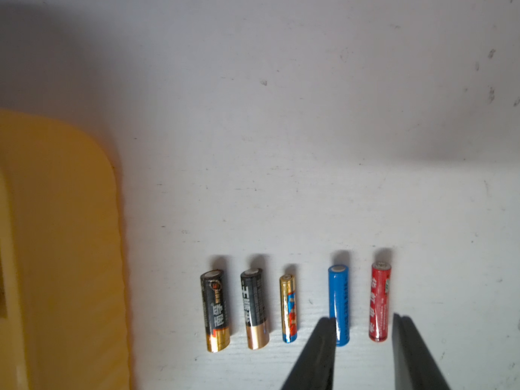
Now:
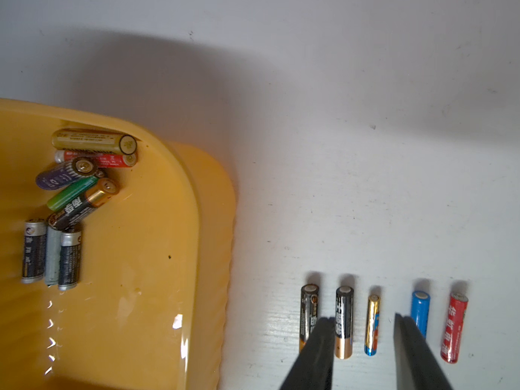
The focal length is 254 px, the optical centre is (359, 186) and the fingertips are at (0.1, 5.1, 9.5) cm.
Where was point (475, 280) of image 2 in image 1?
[400, 246]
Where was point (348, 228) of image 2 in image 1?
[250, 202]
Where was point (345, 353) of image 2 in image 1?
[259, 342]
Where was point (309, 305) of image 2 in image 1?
[210, 292]
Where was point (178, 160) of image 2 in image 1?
out of view
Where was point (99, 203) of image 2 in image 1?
out of view
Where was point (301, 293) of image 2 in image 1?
[200, 280]
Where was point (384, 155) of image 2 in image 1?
[281, 114]
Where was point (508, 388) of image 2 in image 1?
[452, 363]
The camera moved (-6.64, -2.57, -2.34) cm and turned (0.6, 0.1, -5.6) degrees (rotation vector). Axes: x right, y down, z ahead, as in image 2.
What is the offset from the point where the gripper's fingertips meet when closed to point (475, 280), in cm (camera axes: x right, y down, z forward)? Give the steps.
Match in image 1: (400, 246)
Lens distortion: small
With the camera's turn undone = (400, 246) rotated by (-0.6, -0.1, 5.6) degrees = (393, 253)
Parallax in x = 393 − 475 = -82 px
Pixels from centre = 393 − 359 = 34 px
Depth = (focal length × move right − pixels from centre × move ahead) ÷ parallax = (254 × (-6.64) − 34 × (-2.34)) ÷ (-82) = (-1686.56 − (-79.56)) ÷ (-82) = -1607 ÷ (-82) = 19.6 cm
Right of the camera ≈ 8.9 cm
Down from the camera ≈ 6.8 cm
Offset = (right, down, depth) − fingertips = (8.9, 6.8, 19.6) − (0.1, 5.1, 9.5) = (8.8, 1.7, 10.1) cm
Would closing now pinch that exact spot? no
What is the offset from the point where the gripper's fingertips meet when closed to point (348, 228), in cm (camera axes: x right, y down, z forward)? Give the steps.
Match in image 1: (250, 202)
Lens distortion: small
With the camera's turn undone = (250, 202) rotated by (-0.6, -0.1, 5.6) degrees = (248, 194)
Parallax in x = 248 − 348 = -100 px
Pixels from centre = 248 − 359 = -111 px
Depth = (focal length × move right − pixels from centre × move ahead) ÷ parallax = (254 × (-6.64) − (-111) × (-2.34)) ÷ (-100) = (-1686.56 − 259.74) ÷ (-100) = -1946.3 ÷ (-100) = 19.5 cm
Right of the camera = (x − centre x) × depth ÷ focal length = (348 − 359) × 19.5 ÷ 254 = -0.8 cm
Down from the camera = (y − centre y) × depth ÷ focal length = (228 − 186) × 19.5 ÷ 254 = 3.2 cm
Offset = (right, down, depth) − fingertips = (-0.8, 3.2, 19.5) − (0.1, 5.1, 9.5) = (-0.9, -1.9, 10.0) cm
Would closing now pinch that exact spot? no
